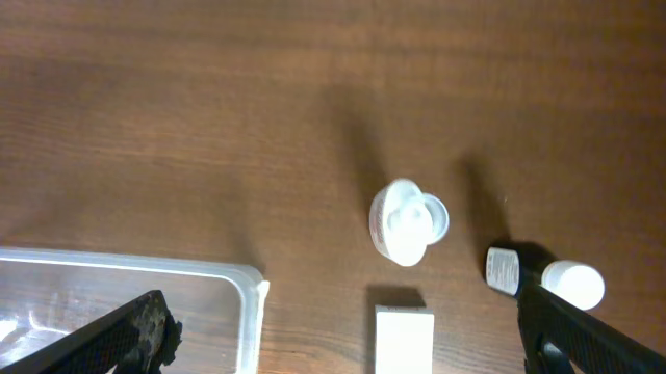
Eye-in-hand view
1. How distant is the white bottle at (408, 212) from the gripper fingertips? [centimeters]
14.2 cm
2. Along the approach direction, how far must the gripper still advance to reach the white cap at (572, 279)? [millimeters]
104 mm
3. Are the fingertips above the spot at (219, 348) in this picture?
yes
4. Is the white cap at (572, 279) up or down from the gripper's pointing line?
down
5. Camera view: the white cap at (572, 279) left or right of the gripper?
right
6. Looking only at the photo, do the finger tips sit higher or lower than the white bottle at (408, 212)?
lower
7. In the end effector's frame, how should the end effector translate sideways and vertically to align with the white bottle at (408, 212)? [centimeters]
right: 5.2 cm; down: 3.9 cm
